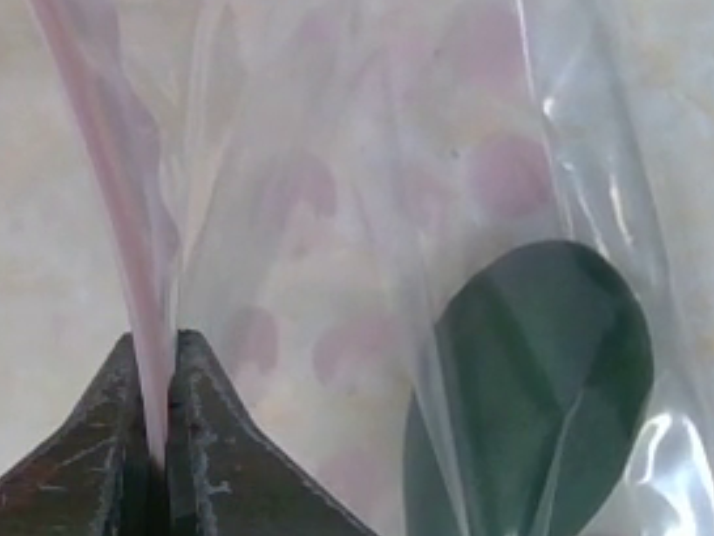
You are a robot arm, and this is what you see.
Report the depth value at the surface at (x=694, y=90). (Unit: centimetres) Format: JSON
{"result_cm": 35.4}
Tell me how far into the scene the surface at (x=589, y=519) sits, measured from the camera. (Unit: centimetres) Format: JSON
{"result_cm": 32.3}
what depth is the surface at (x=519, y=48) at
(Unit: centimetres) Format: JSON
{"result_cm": 35.5}
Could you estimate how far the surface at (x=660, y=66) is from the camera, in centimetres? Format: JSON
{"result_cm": 35.5}
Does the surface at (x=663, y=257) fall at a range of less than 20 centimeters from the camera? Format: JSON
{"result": false}
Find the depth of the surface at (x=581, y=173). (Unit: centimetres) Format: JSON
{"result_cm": 35.2}
